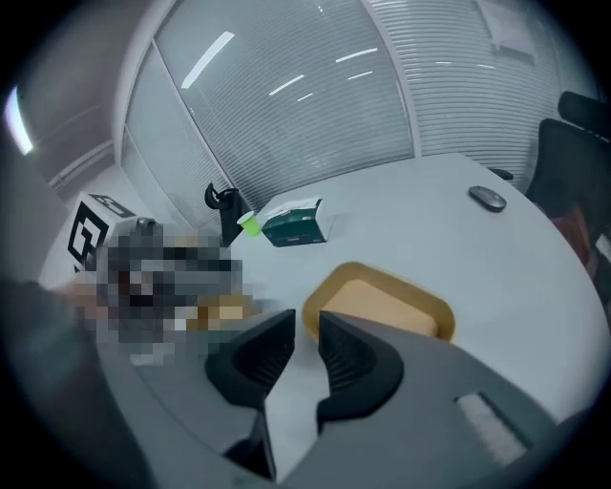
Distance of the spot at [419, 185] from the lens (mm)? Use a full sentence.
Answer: In camera coordinates, the spot at [419, 185] has a depth of 336 mm.
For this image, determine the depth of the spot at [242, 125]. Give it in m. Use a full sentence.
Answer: Looking through the camera, the spot at [242, 125] is about 0.609 m away.
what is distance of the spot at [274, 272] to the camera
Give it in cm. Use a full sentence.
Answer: In this image, the depth of the spot at [274, 272] is roughly 32.7 cm.
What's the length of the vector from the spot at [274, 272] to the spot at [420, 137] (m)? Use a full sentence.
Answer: The estimated distance from the spot at [420, 137] to the spot at [274, 272] is 0.760 m.
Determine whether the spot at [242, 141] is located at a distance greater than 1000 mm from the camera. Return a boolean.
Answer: False
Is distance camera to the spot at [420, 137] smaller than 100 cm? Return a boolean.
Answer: True
